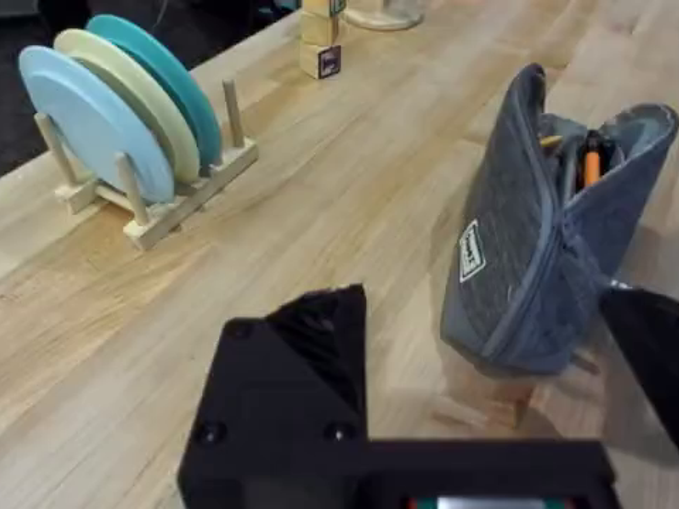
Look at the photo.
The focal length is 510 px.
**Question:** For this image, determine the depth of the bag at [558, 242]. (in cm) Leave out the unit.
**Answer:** 25.3

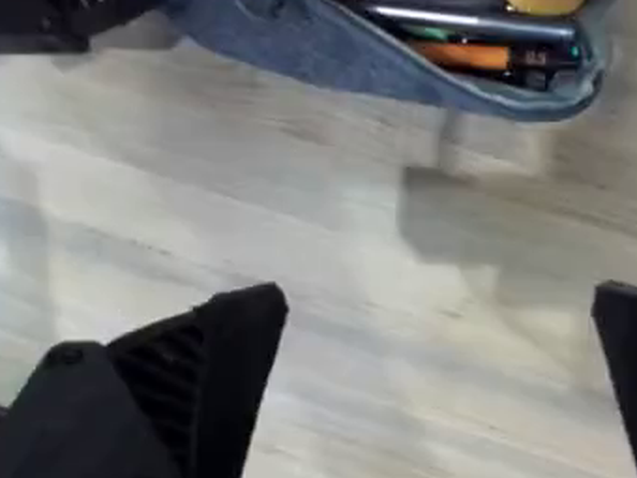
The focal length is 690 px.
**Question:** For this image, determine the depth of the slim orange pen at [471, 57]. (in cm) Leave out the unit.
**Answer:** 31.7

